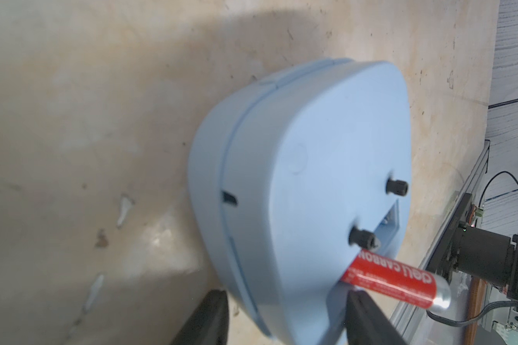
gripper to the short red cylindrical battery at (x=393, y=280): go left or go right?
right
